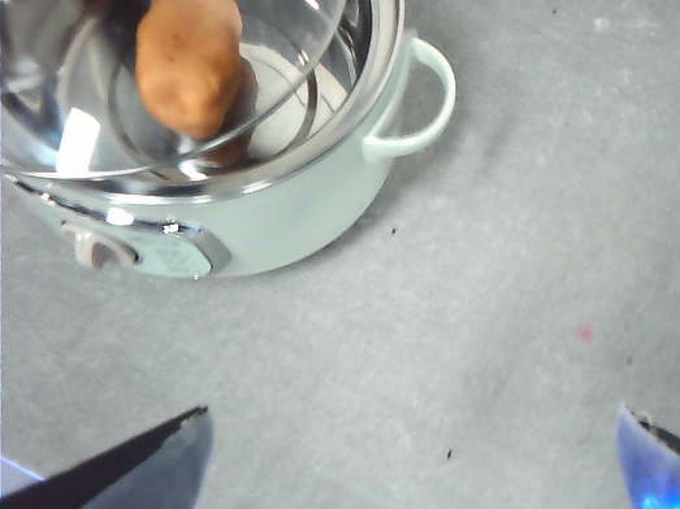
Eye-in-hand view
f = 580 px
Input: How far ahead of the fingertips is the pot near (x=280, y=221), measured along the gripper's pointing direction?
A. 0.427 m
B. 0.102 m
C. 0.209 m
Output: C
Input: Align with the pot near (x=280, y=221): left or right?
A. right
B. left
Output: B
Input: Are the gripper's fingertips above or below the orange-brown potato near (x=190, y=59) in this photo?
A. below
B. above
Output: A
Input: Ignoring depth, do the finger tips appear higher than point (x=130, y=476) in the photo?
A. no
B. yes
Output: B
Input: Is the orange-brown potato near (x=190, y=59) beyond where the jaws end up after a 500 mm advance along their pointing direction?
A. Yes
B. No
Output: B
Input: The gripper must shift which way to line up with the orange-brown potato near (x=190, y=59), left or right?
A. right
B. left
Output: B
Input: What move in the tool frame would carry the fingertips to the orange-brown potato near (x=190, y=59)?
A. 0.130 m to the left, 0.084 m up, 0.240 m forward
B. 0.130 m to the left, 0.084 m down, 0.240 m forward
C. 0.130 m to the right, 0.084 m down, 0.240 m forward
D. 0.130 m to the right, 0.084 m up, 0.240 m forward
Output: A
